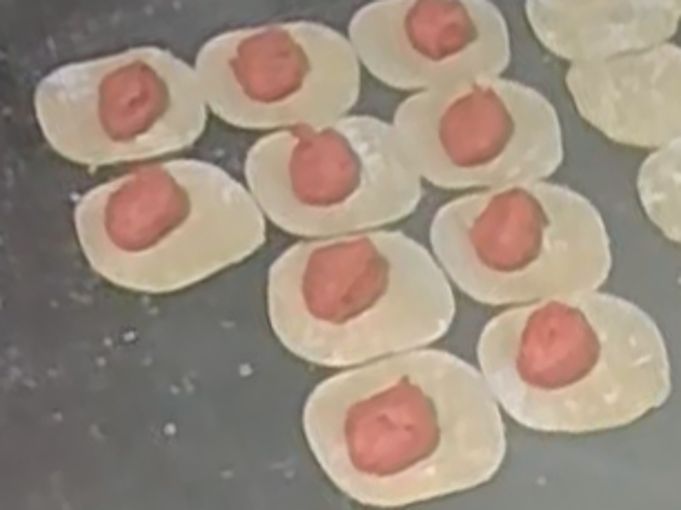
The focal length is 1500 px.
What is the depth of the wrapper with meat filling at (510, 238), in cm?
70.5
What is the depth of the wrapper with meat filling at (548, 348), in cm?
65.6
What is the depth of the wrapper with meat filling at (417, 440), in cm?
63.1
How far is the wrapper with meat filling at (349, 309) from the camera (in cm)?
67.4
